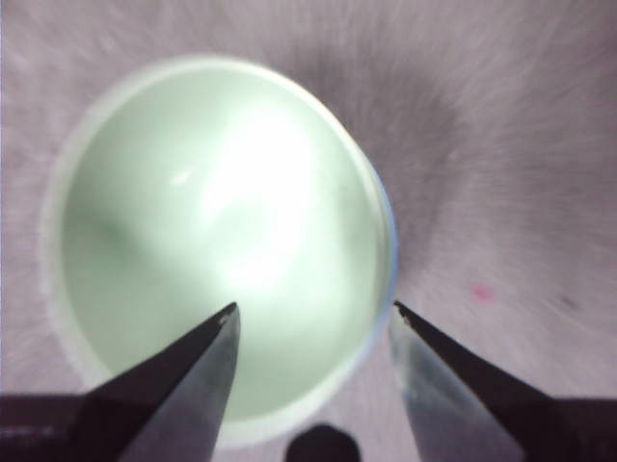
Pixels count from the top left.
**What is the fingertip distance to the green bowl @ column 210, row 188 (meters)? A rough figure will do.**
0.11

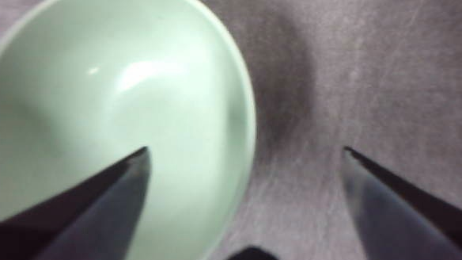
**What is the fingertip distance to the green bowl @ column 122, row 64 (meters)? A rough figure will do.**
0.10

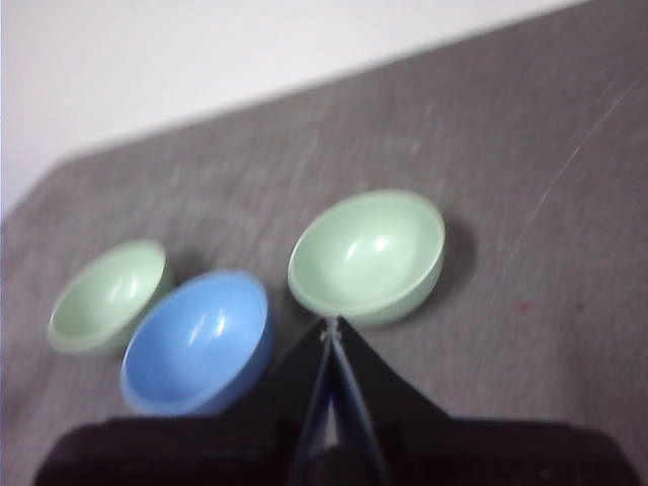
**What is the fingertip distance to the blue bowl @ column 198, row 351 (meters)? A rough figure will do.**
0.34

